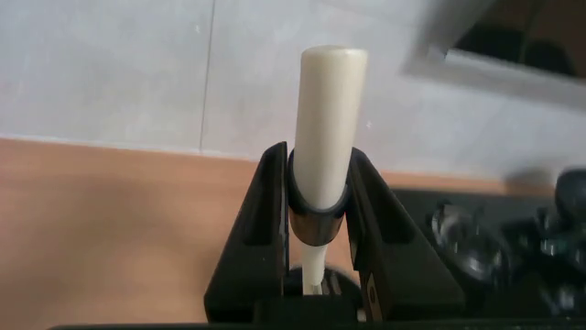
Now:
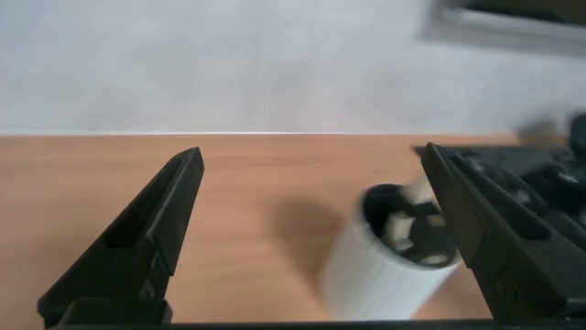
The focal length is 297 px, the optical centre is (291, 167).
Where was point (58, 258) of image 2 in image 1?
out of view
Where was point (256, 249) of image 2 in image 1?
[155, 306]
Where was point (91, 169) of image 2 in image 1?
out of view
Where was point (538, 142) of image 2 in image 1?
[526, 193]
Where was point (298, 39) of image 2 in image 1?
[257, 57]
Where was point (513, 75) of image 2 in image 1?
[506, 121]
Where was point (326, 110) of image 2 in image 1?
[290, 136]
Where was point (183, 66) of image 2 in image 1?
[120, 72]
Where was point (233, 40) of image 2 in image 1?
[178, 50]
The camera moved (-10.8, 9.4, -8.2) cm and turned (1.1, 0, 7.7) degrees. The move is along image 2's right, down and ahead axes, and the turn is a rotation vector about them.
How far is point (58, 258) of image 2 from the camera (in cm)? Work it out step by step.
Match in image 1: out of view, so can't triangulate
Depth by eye ≈ 41.9 cm
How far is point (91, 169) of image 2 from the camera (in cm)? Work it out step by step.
Match in image 1: out of view, so can't triangulate
Depth by eye ≈ 56.3 cm
